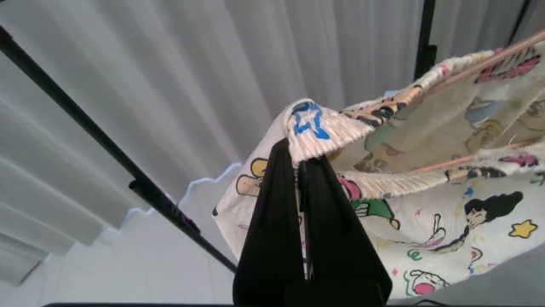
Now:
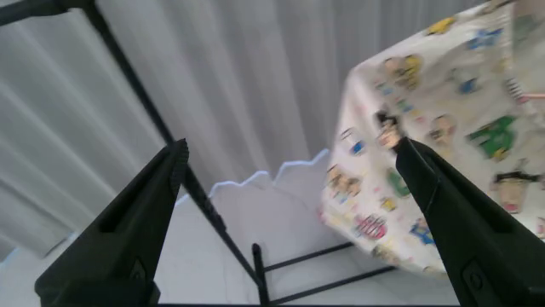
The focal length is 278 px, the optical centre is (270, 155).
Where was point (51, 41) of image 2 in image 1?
out of view
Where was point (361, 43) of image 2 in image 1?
[316, 20]
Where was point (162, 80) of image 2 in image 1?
[112, 84]
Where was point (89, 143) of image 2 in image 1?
[45, 160]
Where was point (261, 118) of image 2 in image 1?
[226, 110]
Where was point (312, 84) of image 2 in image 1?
[273, 69]
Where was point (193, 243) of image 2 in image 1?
[175, 246]
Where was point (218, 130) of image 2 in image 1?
[183, 127]
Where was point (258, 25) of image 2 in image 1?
[206, 13]
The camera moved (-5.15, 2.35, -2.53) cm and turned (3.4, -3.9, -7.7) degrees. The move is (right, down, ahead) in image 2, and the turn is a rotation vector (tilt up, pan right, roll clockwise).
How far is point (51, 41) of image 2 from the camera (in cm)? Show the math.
In image 1: out of view, so can't triangulate
Estimated depth ≈ 98.4 cm
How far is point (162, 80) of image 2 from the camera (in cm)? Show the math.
In image 1: (112, 84)
Lens distortion: small
Corrected for the turn = (112, 84) rotated by (-3.4, 3.9, 7.7) degrees = (147, 85)
Disparity in x = 147 − 162 = -15 px
Pixels from centre = 147 − 270 = -123 px
Depth = (focal length × move right − pixels from centre × move ahead) ÷ disparity = (278 × (-5.15) − (-123) × (-2.53)) ÷ (-15) = (-1431.7 − 311.19) ÷ (-15) = -1742.89 ÷ (-15) = 116.2 cm
